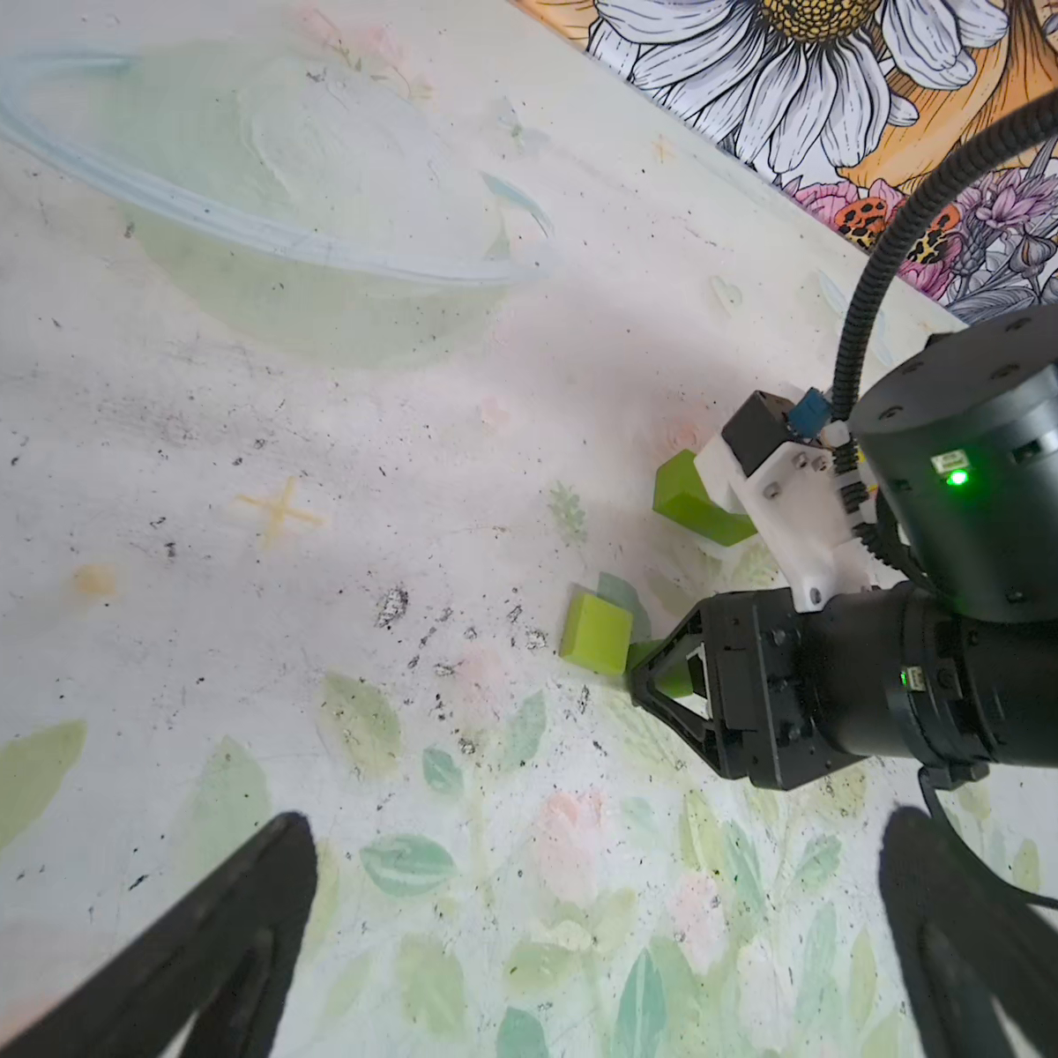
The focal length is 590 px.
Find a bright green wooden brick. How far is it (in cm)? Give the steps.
Pixel: (685, 504)
Opposite edges: (661, 467), (728, 545)
Apparent span = sqrt((728 - 661)**2 + (545 - 467)**2) = 103 px
Physical span ~ 6.5 cm
Distance = focal length * physical span / apparent span = 590 * 6.5 / 103 = 37.2 cm
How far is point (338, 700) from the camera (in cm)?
23.7
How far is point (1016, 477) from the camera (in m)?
0.136
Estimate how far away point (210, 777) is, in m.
0.208
